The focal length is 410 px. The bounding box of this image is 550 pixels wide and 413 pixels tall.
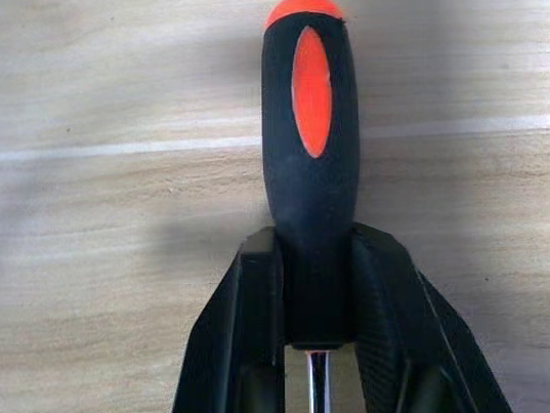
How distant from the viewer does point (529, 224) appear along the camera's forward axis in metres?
0.103

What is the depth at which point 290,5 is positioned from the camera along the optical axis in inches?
3.83

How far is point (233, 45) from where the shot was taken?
0.123m

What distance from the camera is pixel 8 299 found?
0.366 feet

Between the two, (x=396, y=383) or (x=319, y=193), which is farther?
(x=319, y=193)

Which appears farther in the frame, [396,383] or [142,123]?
[142,123]

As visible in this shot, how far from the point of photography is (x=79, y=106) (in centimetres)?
12.4

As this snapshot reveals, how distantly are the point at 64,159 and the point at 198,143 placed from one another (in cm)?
4.1

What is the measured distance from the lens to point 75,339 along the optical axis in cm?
10.7

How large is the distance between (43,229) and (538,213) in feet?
0.445

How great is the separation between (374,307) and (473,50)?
8.8cm

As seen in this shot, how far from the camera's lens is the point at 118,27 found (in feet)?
0.426

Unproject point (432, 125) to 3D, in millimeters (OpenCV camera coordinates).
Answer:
(44, -22, 111)

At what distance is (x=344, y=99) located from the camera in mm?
92

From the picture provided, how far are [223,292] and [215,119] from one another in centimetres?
6.0

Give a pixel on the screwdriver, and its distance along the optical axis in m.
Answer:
(309,151), 0.088 m

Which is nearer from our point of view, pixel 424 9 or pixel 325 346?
pixel 325 346

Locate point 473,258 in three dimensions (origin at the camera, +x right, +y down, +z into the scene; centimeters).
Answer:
(5.0, 1.3, 10.2)
